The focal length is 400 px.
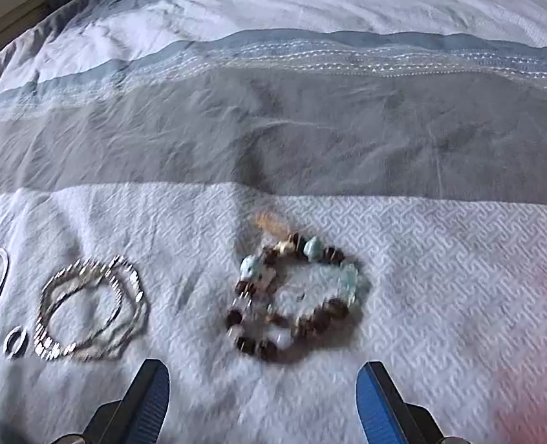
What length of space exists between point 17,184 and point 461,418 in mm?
401

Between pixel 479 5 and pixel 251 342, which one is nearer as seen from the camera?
pixel 251 342

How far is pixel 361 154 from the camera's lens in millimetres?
247

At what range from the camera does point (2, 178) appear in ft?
1.170

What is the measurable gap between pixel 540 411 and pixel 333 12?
1.540 feet

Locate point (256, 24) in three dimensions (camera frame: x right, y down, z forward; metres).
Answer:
(-0.020, -0.250, 0.458)

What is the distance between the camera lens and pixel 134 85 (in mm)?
406

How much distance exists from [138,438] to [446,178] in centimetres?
20.7

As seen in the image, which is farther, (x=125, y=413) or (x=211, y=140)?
(x=211, y=140)

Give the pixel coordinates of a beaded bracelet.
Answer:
(296, 301)

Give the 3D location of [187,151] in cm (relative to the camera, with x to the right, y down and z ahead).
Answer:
(-6.2, -5.2, 28.3)

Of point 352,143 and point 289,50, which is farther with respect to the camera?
point 289,50

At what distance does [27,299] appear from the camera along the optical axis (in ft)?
0.729

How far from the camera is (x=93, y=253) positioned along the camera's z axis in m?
0.237

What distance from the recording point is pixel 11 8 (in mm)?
1299

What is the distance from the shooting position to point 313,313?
0.596 feet

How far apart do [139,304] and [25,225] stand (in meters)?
0.153

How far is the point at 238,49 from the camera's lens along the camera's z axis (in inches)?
15.78
